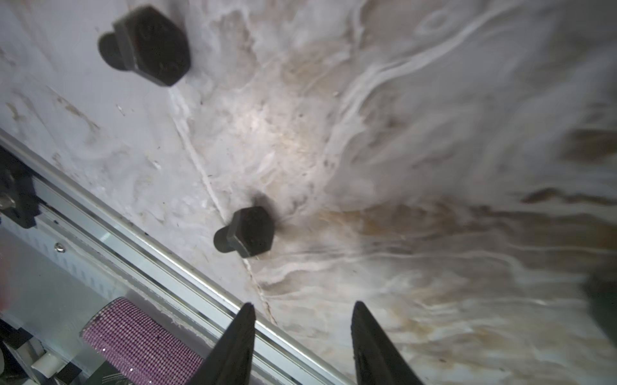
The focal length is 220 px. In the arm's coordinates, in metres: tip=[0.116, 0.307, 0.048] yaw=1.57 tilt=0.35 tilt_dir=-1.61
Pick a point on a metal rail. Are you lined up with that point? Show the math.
Metal rail: at (139, 246)
Where the gripper would land: (320, 264)
Error right in the picture ≈ -0.146 m
Error up in the picture ≈ -0.025 m (as if seen from straight overhead; perspective puts the point's pixel above the landing spot)
Picture right, in the arm's axes = (cos(yaw), sin(yaw)) = (cos(1.57), sin(1.57)) = (0.001, 1.000)
Picture up, in the arm's axes = (-sin(yaw), cos(yaw)) = (-1.000, 0.001)
Move = error right * picture right + error up * picture up = -0.146 * (0.001, 1.000) + (-0.025) * (-1.000, 0.001) = (0.025, -0.146) m
Target = tip + move = (0.116, 0.307) + (0.025, -0.146) = (0.141, 0.161) m
Distance to move = sqrt(0.025^2 + (-0.146)^2) = 0.148 m
Lined up (within 0.02 m)? 0.148 >= 0.02, so no
